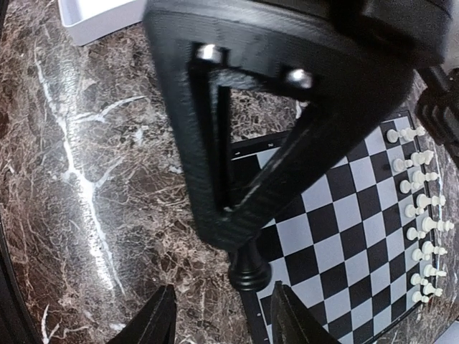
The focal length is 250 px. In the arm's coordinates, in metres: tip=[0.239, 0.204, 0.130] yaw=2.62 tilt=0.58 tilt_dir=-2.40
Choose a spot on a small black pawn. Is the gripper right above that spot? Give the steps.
Small black pawn: at (249, 272)
Where the gripper would land: (197, 245)
Offset right in the image: about 0.010 m
Offset up in the image: about 0.011 m (measured in the arm's xy plane; from this camera angle, the point appears below the landing spot)
Image right, in the arm's axes = (cos(yaw), sin(yaw)) = (cos(2.62), sin(2.62)) = (-0.867, 0.498)
Image up, in the arm's axes = (-sin(yaw), cos(yaw)) = (-0.498, -0.867)
Move = offset right * image right + offset up * image up = 0.010 * (-0.867, 0.498) + 0.011 * (-0.498, -0.867) = (-0.014, -0.005) m
New position = tip + move = (0.239, 0.204) + (-0.014, -0.005) = (0.225, 0.199) m
Distance to move = sqrt((-0.014)^2 + (-0.005)^2) = 0.015 m
Lined up (within 0.02 m)? 0.015 < 0.02, so yes
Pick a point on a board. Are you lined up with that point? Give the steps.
Board: at (338, 246)
Where the gripper would land: (197, 245)
Offset right in the image: about 0.136 m
Offset up in the image: about -0.008 m
Image right, in the arm's axes = (cos(yaw), sin(yaw)) = (cos(2.62), sin(2.62)) = (-0.867, 0.498)
Image up, in the arm's axes = (-sin(yaw), cos(yaw)) = (-0.498, -0.867)
Move = offset right * image right + offset up * image up = 0.136 * (-0.867, 0.498) + (-0.008) * (-0.498, -0.867) = (-0.114, 0.075) m
New position = tip + move = (0.239, 0.204) + (-0.114, 0.075) = (0.125, 0.279) m
Distance to move = sqrt((-0.114)^2 + 0.075^2) = 0.136 m
Lined up (within 0.02 m)? 0.136 >= 0.02, so no
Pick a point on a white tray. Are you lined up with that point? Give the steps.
White tray: at (90, 19)
Where the gripper would land: (197, 245)
Offset right in the image: about -0.110 m
Offset up in the image: about 0.204 m
Image right, in the arm's axes = (cos(yaw), sin(yaw)) = (cos(2.62), sin(2.62)) = (-0.867, 0.498)
Image up, in the arm's axes = (-sin(yaw), cos(yaw)) = (-0.498, -0.867)
Move = offset right * image right + offset up * image up = -0.110 * (-0.867, 0.498) + 0.204 * (-0.498, -0.867) = (-0.006, -0.232) m
New position = tip + move = (0.239, 0.204) + (-0.006, -0.232) = (0.233, -0.028) m
Distance to move = sqrt((-0.006)^2 + (-0.232)^2) = 0.232 m
Lined up (within 0.02 m)? 0.232 >= 0.02, so no
